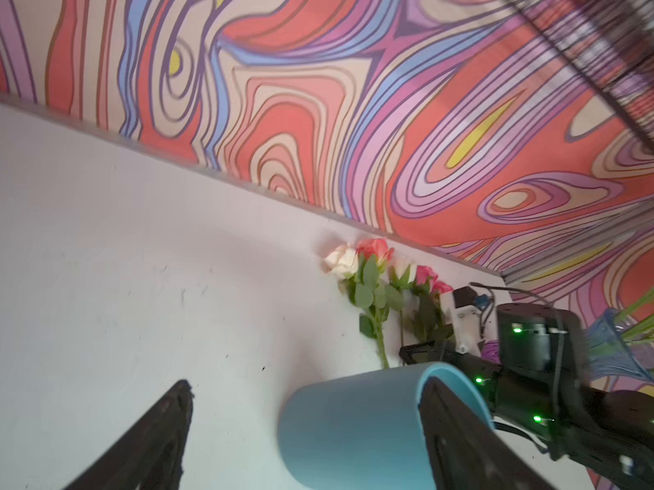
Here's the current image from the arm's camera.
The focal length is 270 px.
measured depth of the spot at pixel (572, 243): 74.5 cm
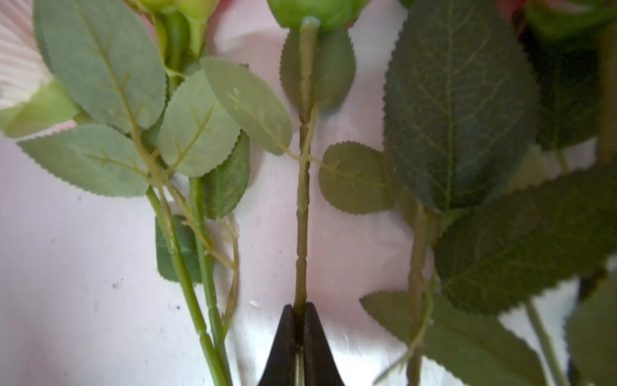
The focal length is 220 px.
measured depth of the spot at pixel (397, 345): 9.6 cm
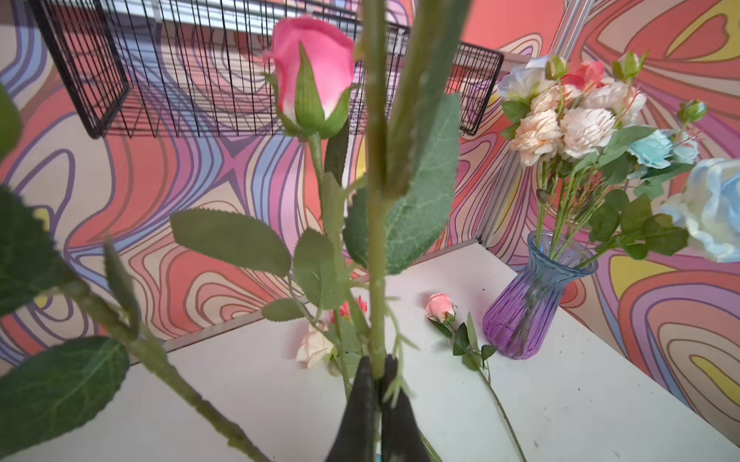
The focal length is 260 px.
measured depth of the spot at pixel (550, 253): 40.9 cm
